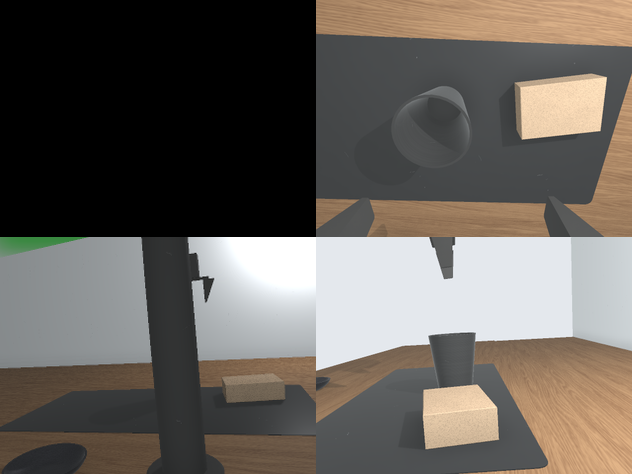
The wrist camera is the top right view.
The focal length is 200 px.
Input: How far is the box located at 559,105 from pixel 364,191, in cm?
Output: Somewhere around 38.2 centimetres.
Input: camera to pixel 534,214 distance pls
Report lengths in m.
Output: About 0.404 metres.
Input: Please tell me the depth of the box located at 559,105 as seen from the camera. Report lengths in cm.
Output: It's roughly 28.1 centimetres from the lens.
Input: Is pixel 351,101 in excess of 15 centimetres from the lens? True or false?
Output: True
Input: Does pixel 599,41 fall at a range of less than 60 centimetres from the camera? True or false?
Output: True
